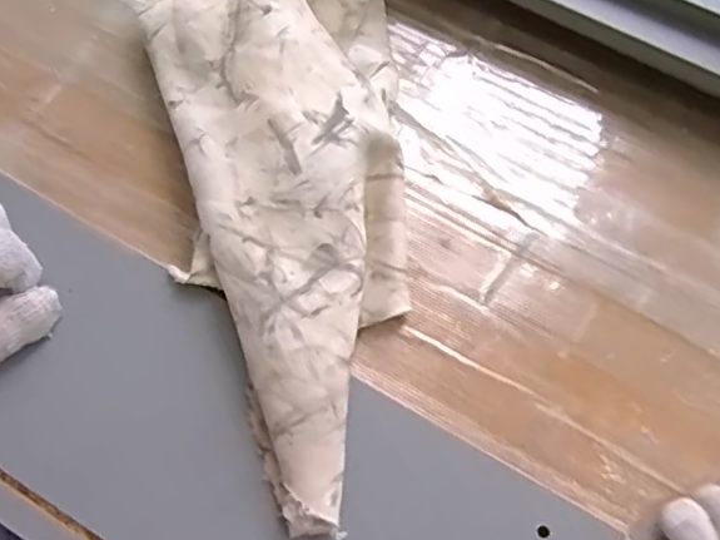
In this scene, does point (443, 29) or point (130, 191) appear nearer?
point (130, 191)

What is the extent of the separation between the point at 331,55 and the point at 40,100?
6.34 inches

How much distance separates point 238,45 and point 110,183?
9.7cm

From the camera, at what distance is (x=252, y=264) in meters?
0.308

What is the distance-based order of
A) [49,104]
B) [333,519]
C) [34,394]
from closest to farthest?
[333,519] < [34,394] < [49,104]

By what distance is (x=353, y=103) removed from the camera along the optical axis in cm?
34.2

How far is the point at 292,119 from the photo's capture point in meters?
0.330

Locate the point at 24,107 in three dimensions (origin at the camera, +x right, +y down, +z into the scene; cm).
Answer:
(-18.3, -8.9, 36.6)

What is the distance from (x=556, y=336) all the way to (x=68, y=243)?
9.32 inches

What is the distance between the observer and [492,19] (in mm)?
409

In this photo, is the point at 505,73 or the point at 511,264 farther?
the point at 505,73

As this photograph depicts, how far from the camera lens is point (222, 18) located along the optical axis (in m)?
0.353

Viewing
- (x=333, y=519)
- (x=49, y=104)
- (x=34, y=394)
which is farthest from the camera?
(x=49, y=104)

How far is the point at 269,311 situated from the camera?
30.2cm

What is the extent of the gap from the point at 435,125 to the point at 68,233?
197 millimetres

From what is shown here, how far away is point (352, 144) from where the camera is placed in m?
0.326

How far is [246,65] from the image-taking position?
34.2cm

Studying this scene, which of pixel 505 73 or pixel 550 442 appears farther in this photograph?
pixel 505 73

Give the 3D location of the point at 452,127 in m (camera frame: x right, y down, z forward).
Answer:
(0.048, -0.077, 0.382)

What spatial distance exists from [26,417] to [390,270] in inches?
7.31

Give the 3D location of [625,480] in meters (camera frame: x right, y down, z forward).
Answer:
(0.114, 0.091, 0.333)

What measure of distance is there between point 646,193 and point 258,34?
0.696 feet

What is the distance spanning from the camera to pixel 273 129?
12.94 inches
